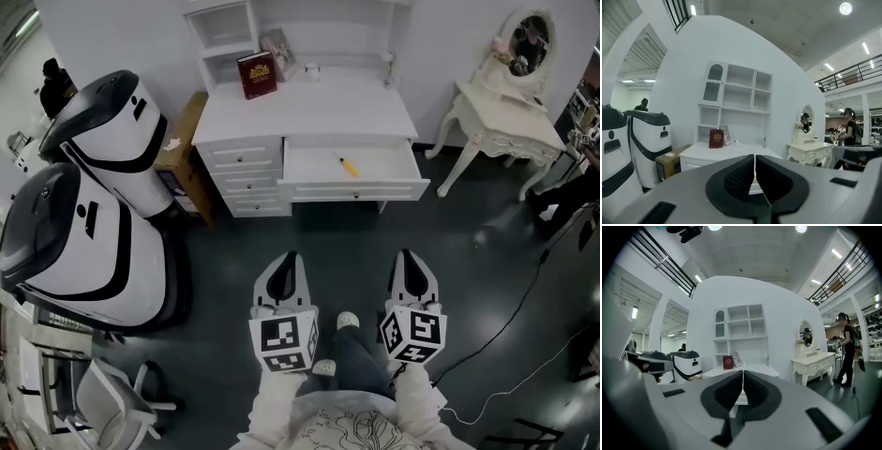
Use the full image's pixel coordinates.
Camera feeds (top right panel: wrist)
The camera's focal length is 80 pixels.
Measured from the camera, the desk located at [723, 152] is 0.9 m away.
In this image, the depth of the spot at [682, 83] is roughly 1.3 m.
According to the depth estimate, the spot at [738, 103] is 1.4 m from the camera.
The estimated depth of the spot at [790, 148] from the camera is 1.3 m.
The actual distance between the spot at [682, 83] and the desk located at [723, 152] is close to 1.3 m.
